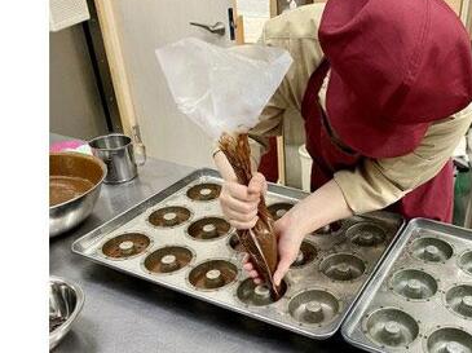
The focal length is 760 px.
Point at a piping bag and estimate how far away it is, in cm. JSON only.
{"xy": [230, 115], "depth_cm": 129.4}
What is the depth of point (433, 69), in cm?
118.3
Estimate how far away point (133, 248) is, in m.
1.543
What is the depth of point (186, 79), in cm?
131.9
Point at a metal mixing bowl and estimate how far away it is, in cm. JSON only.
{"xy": [80, 202], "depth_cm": 156.2}
